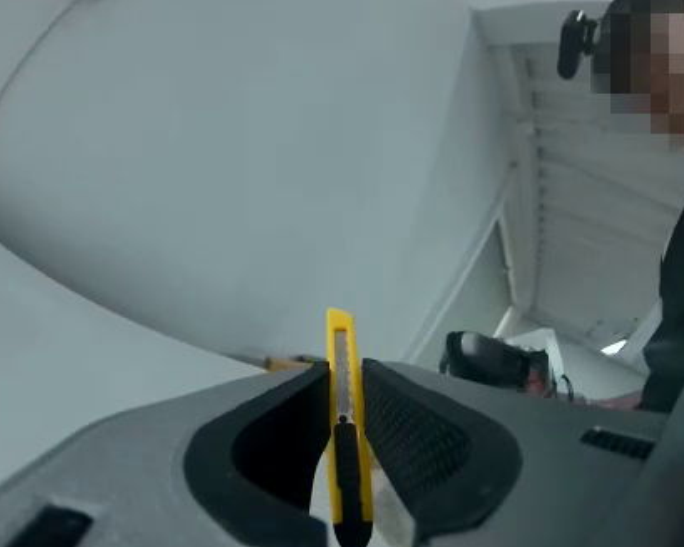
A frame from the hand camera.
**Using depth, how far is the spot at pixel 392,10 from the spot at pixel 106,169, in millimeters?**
944 mm.

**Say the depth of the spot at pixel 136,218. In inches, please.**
18.0 in.

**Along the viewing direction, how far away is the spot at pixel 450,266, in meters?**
1.502 m.

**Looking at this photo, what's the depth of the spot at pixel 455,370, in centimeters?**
23.4 cm.

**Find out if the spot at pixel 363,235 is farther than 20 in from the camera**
Yes.

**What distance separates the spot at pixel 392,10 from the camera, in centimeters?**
55.3 cm.

